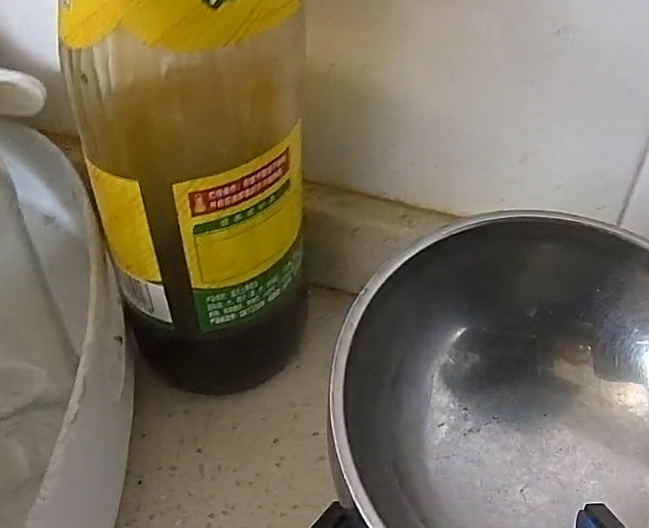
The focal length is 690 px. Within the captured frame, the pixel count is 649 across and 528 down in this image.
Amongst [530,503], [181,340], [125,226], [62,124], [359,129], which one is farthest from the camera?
[62,124]

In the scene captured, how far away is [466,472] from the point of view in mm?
152

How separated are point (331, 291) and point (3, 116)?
0.17 metres

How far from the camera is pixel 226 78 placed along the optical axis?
17.2 centimetres

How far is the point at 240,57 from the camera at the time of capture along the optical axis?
170 millimetres

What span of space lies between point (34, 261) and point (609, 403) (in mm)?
184

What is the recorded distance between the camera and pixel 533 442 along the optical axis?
160 millimetres

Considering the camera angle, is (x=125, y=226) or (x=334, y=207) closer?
(x=125, y=226)

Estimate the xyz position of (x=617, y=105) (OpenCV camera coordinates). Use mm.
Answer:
(94, -55, 212)

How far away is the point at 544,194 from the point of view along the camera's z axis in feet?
0.81

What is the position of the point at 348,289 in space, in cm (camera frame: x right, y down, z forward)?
(1.0, 1.0, 29.2)

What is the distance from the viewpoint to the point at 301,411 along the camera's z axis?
25.5 cm

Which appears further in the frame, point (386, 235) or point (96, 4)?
point (386, 235)

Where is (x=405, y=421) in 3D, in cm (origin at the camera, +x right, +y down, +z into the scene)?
(1.8, 3.6, 15.4)

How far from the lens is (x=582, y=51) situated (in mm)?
206

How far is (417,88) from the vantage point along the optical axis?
0.24m

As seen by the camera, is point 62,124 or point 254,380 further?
point 62,124

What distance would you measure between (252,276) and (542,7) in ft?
0.41

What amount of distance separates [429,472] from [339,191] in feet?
0.49

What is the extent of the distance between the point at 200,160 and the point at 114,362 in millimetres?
75

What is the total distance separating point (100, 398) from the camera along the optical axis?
200mm

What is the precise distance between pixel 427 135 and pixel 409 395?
121 millimetres

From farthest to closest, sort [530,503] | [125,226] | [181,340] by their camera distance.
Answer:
[181,340]
[125,226]
[530,503]
